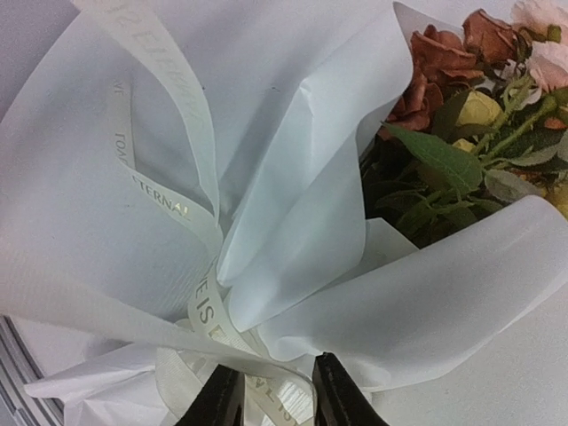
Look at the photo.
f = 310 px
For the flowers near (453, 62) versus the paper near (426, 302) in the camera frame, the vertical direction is up.
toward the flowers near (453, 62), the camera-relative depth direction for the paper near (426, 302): farther
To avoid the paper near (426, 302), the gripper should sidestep left.
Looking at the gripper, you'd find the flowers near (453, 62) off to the right in this shot.
